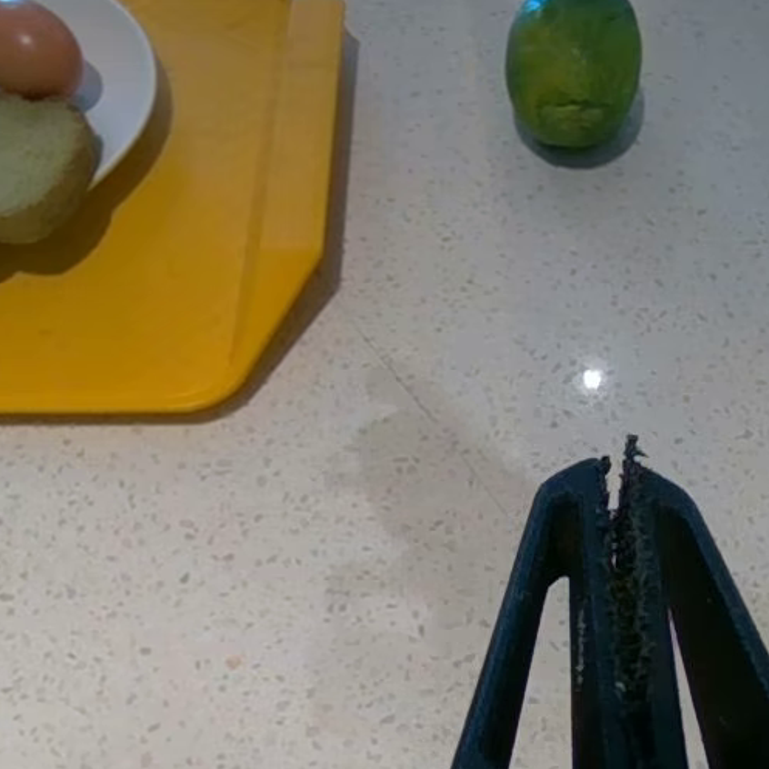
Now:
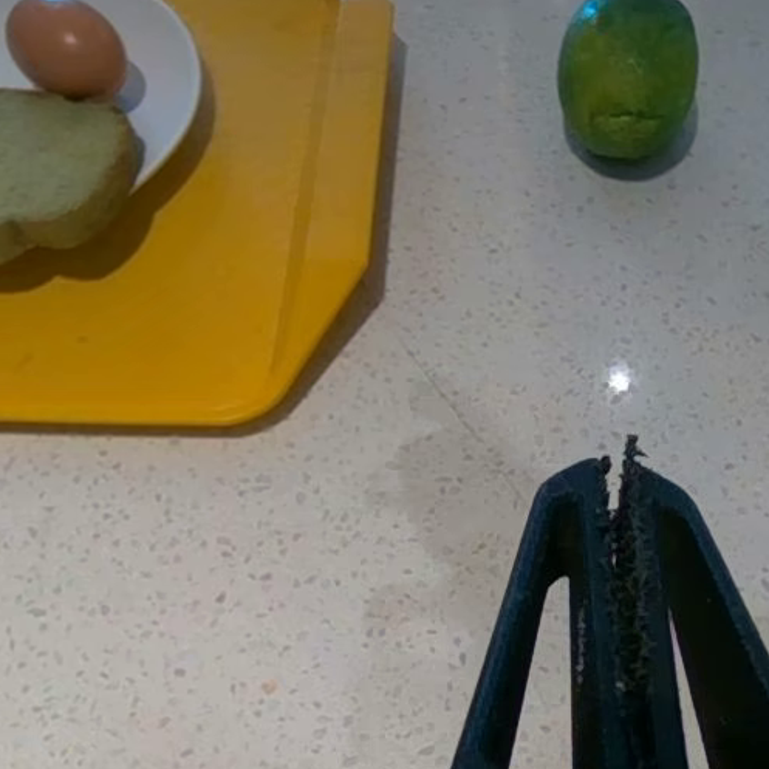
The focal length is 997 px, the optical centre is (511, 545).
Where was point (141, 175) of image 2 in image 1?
[99, 171]
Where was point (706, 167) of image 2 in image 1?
[652, 154]
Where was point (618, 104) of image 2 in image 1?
[563, 94]
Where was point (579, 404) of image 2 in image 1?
[532, 385]
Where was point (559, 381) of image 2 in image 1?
[512, 363]
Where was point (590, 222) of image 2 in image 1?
[540, 209]
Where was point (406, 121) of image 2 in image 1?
[359, 115]
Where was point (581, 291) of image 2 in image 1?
[532, 276]
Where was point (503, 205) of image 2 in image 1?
[455, 194]
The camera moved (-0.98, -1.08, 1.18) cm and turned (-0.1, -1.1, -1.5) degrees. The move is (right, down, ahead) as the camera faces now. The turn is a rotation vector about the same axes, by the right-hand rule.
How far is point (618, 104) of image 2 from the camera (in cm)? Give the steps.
In image 1: (563, 94)
Lens distortion: small
Without the rotation = (563, 94) rotated by (0.1, 1.1, 1.5) degrees = (594, 93)
Disparity in x = 594 - 618 = -24 px
Pixels from centre = 594 - 511 = 83 px
Depth = (focal length * move right - pixels from centre * move ahead) / disparity = (997 * (-0.98) - 83 * 1.18) / (-24) = (-977.06 - 97.94) / (-24) = -1075 / (-24) = 44.8 cm
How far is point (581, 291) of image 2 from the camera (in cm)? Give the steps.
In image 1: (532, 276)
Lens distortion: small
Without the rotation = (532, 276) rotated by (0.1, 1.1, 1.5) degrees = (558, 275)
Disparity in x = 558 - 581 = -23 px
Pixels from centre = 558 - 511 = 47 px
Depth = (focal length * move right - pixels from centre * move ahead) / disparity = (997 * (-0.98) - 47 * 1.18) / (-23) = (-977.06 - 55.46) / (-23) = -1032.52 / (-23) = 44.9 cm
